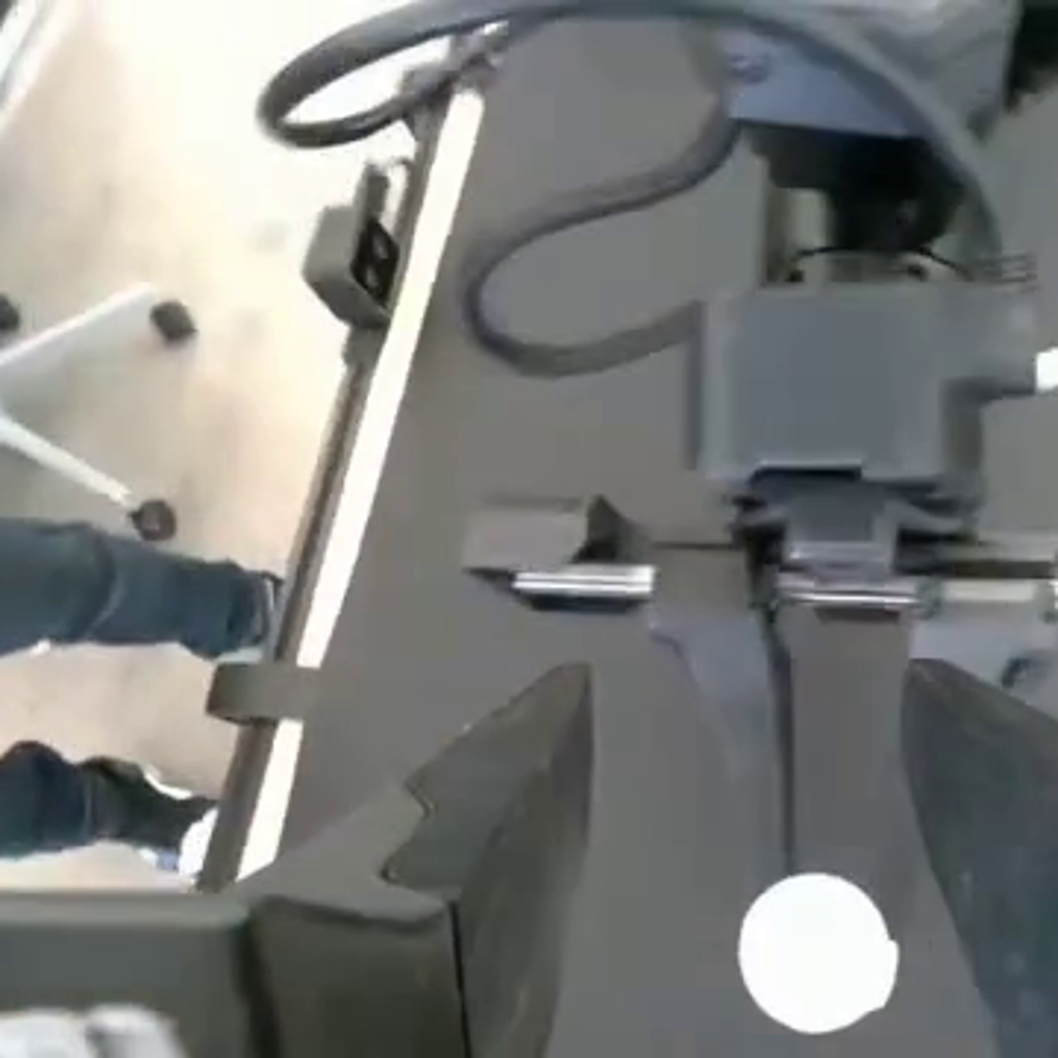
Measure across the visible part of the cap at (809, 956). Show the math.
Physical span ≈ 2.8 cm
Edges: (748, 987), (882, 920)
Apparent span = √((882 − 748)² + (987 − 920)²) = 150 px
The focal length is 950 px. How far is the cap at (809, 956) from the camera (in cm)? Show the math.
Depth = focal length × physical span / apparent span = 950 × 2.8 / 150 = 17.7 cm
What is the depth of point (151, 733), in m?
1.314
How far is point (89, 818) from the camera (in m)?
1.078
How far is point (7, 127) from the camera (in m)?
1.904
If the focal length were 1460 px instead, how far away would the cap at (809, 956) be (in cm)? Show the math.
Depth = focal length × physical span / apparent span = 1460 × 2.8 / 150 = 27.3 cm
